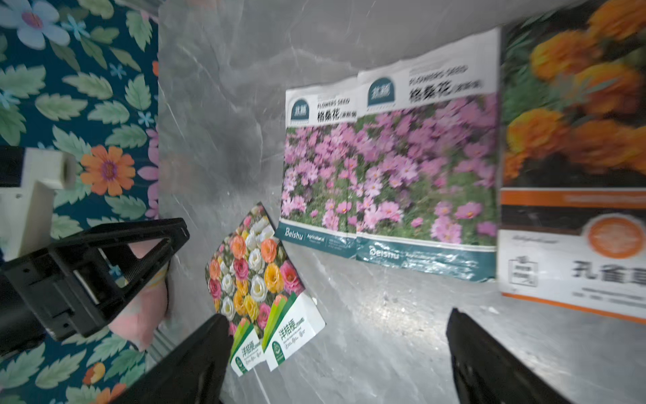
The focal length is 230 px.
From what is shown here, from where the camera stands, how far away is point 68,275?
151mm

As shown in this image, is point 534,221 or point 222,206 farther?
point 222,206

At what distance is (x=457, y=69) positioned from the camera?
0.179 meters

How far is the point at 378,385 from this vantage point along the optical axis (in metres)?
0.218

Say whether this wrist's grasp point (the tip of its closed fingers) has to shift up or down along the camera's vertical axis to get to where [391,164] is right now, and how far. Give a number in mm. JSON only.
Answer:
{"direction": "up", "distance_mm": 79}

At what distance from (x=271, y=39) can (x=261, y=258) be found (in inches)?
11.00

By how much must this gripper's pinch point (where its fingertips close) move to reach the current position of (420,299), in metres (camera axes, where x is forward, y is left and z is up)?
(0.101, -0.076, -0.032)

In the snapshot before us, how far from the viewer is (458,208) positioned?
6.99 inches

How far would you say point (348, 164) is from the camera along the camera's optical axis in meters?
0.234

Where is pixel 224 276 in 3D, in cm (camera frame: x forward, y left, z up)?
(37.2, 17.6, -12.2)

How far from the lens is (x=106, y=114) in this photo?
1.667 feet

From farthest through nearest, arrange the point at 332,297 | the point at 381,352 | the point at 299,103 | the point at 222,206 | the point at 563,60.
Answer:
the point at 222,206
the point at 299,103
the point at 332,297
the point at 381,352
the point at 563,60

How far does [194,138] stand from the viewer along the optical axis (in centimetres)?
43.8

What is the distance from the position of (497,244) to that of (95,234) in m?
0.306

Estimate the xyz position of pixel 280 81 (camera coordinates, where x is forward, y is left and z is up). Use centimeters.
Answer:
(29.4, 6.6, 14.1)

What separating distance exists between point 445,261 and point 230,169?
0.325 metres

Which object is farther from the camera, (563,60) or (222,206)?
(222,206)

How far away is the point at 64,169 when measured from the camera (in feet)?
1.536

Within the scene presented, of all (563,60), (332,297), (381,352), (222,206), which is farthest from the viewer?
(222,206)

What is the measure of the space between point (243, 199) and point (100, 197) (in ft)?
1.395

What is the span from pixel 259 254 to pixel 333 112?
20.4cm

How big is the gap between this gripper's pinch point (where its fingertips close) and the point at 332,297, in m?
0.161

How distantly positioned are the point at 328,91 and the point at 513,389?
251 millimetres

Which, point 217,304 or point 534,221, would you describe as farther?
point 217,304

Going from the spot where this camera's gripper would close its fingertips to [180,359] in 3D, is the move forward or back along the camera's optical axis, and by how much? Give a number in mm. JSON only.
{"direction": "back", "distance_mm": 22}

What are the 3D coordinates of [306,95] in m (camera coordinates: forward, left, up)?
(0.268, 0.029, 0.113)

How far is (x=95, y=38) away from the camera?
48.4 cm
